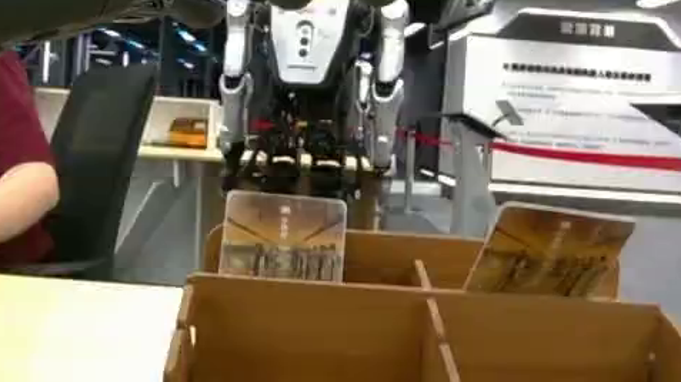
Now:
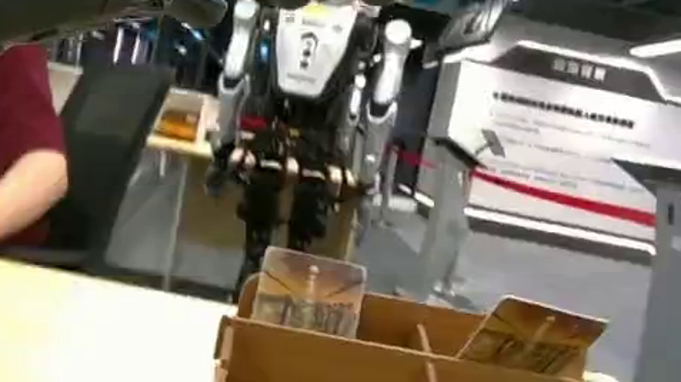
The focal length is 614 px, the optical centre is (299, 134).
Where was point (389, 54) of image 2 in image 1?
[387, 31]
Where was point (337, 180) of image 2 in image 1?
[352, 166]
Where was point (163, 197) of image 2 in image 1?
[182, 210]
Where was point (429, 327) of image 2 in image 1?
[428, 261]
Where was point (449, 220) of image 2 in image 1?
[474, 196]
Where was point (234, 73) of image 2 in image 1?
[234, 72]
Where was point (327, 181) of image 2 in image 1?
[342, 169]
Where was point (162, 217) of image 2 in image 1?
[183, 231]
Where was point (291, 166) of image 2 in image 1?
[305, 158]
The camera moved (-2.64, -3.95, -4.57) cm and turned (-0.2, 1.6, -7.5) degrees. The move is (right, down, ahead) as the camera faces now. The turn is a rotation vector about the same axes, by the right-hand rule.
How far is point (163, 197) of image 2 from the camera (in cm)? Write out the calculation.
In image 1: (182, 210)
Lens distortion: small
With the camera's turn undone = (182, 210) rotated by (0.2, -1.6, 7.5) degrees = (155, 191)
Shift in x = 155 - 163 = -8 px, too small to triangulate
Depth by eye ~ 329.6 cm
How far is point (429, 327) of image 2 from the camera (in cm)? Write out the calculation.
In image 1: (428, 261)
Lens distortion: small
With the camera's turn undone = (428, 261) rotated by (0.2, -1.6, 7.5) degrees = (393, 273)
Shift in y = 273 - 327 = -54 px
Pixels from centre = 273 - 134 = 139 px
Depth = (focal length * move down - pixels from centre * move ahead) / shift = (614 * (-3.95) - 139 * (-4.57)) / (-54) = (-2425.3 - (-635.23)) / (-54) = -1790.07 / (-54) = 33.1 cm
